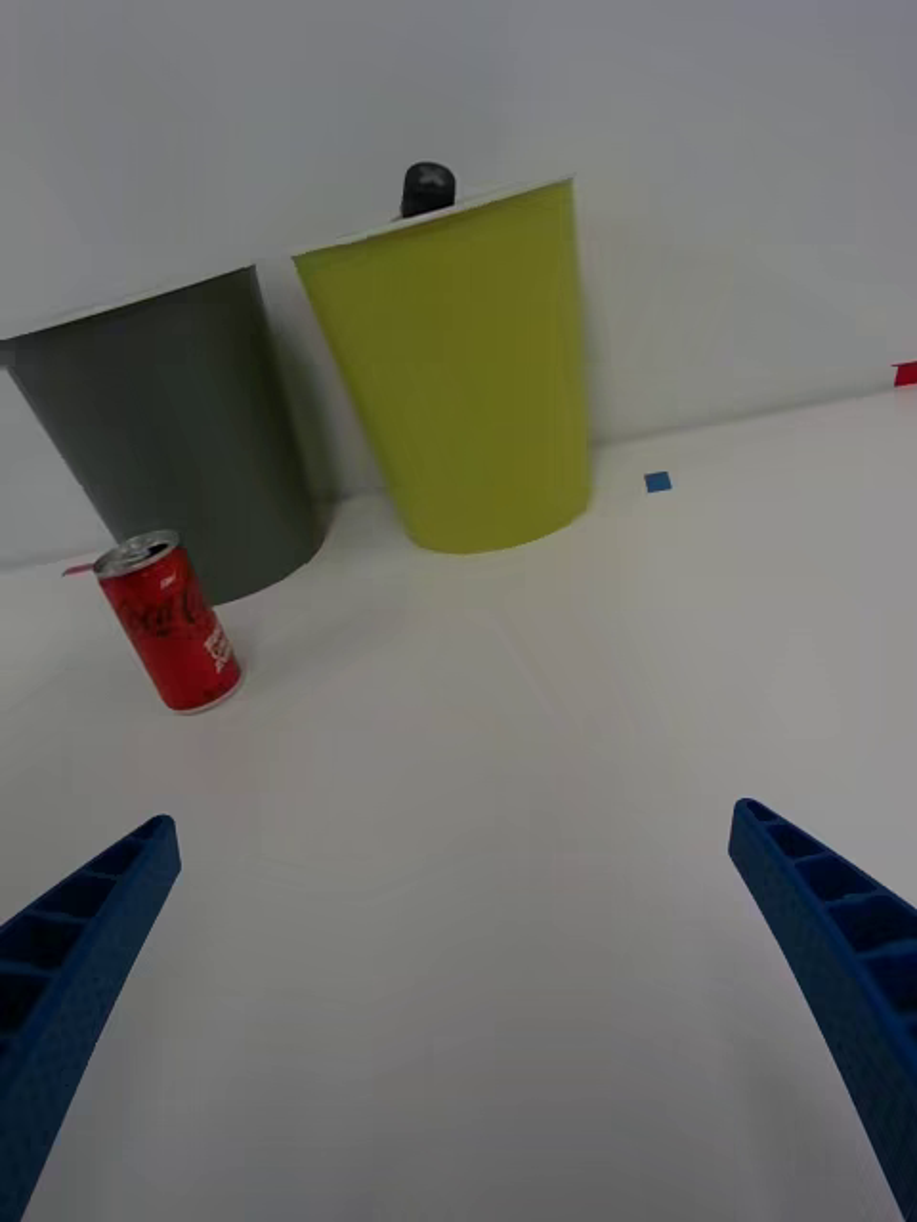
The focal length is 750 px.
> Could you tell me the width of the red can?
Close to 4.8 cm.
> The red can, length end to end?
11.3 cm end to end.
